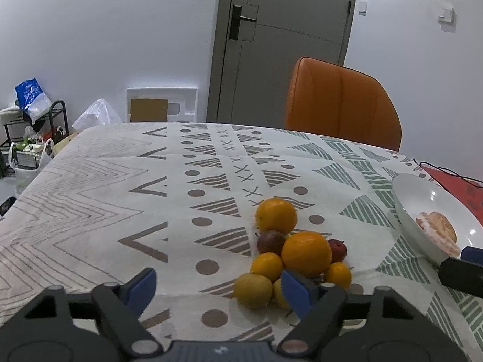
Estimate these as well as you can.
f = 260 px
The plate @ (x=416, y=195) gets reached by a sideways scan starting at the image centre if the scan goes which way, right or left? -> Right
Laying a cloth over one half of the frame, right or left, which half leaves the part of the plate @ (x=416, y=195) covered? -> Right
